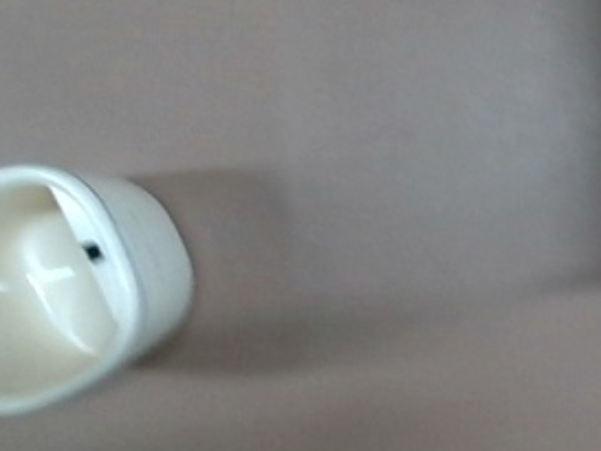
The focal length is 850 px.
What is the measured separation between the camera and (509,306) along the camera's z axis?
593 mm

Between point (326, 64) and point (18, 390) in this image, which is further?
point (326, 64)

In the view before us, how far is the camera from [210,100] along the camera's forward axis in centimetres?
62.6

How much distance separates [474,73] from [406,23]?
0.198ft

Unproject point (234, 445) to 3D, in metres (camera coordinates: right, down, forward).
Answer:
(-0.045, 0.160, 0.635)

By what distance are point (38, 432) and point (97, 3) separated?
1.032 feet

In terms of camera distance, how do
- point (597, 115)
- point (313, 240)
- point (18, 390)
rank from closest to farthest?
point (18, 390) < point (597, 115) < point (313, 240)

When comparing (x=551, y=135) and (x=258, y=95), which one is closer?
(x=551, y=135)

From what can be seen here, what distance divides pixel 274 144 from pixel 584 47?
0.231 metres

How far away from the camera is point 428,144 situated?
59.8cm

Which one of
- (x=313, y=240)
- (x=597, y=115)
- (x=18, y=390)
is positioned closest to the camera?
(x=18, y=390)

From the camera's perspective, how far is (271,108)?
0.618 m

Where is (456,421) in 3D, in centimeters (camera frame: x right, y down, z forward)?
(11.3, 14.1, 60.3)

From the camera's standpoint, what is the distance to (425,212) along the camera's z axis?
1.972 feet

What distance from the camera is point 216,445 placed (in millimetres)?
637

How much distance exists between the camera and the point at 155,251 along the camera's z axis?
0.578 meters

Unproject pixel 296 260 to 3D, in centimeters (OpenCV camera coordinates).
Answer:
(-0.1, 2.5, 62.0)

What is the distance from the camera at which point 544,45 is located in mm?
580

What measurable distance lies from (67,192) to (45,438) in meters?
0.236

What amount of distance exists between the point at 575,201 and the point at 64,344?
0.372 metres

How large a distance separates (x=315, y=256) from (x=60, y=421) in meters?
0.224

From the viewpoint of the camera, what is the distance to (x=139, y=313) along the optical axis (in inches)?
20.95

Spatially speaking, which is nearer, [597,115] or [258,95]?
[597,115]
